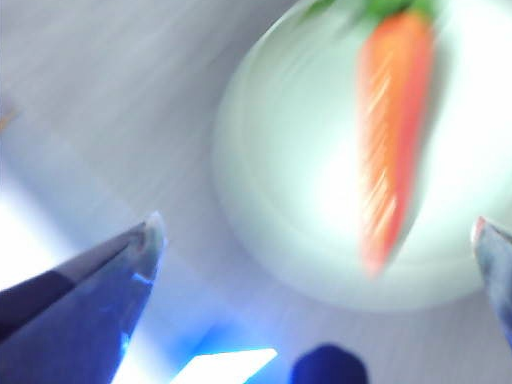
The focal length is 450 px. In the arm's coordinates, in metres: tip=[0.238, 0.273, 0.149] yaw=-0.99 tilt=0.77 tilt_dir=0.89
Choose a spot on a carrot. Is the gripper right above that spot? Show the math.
Carrot: pixel (393, 130)
Going straight down, the gripper lands at: (385, 269)
Offset right in the picture: about 0.013 m
Offset up in the picture: about 0.068 m
Picture right, in the arm's axes = (cos(yaw), sin(yaw)) = (cos(-0.99), sin(-0.99)) = (0.549, -0.836)
Picture up, in the arm's axes = (-sin(yaw), cos(yaw)) = (0.836, 0.549)
Move = offset right * picture right + offset up * picture up = 0.013 * (0.549, -0.836) + 0.068 * (0.836, 0.549) = (0.064, 0.026) m
Goal = tip + move = (0.238, 0.273) + (0.064, 0.026) = (0.302, 0.299) m
Length of the move = sqrt(0.064^2 + 0.026^2) = 0.069 m
Lined up (within 0.02 m)? 0.069 >= 0.02, so no
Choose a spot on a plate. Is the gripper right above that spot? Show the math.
Plate: pixel (503, 105)
Going straight down, the gripper lands at: (385, 269)
Offset right in the picture: about 0.071 m
Offset up in the picture: about 0.088 m
Picture right, in the arm's axes = (cos(yaw), sin(yaw)) = (cos(-0.99), sin(-0.99)) = (0.549, -0.836)
Picture up, in the arm's axes = (-sin(yaw), cos(yaw)) = (0.836, 0.549)
Move = offset right * picture right + offset up * picture up = 0.071 * (0.549, -0.836) + 0.088 * (0.836, 0.549) = (0.113, -0.011) m
Goal = tip + move = (0.238, 0.273) + (0.113, -0.011) = (0.351, 0.262) m
Length of the move = sqrt(0.113^2 + (-0.011)^2) = 0.114 m
Lined up (within 0.02 m)? 0.114 >= 0.02, so no
